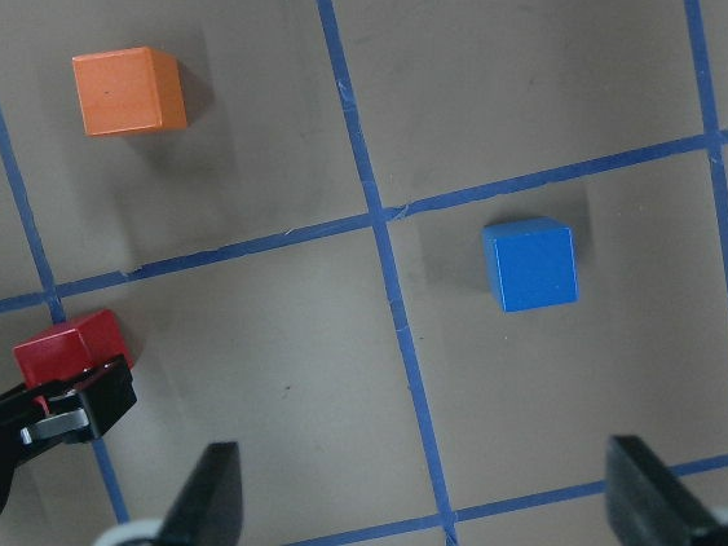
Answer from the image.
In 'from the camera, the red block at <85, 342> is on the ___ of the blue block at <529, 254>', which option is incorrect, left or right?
right
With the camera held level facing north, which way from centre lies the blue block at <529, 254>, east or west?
east
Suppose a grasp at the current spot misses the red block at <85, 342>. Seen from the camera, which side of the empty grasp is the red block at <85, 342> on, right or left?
left
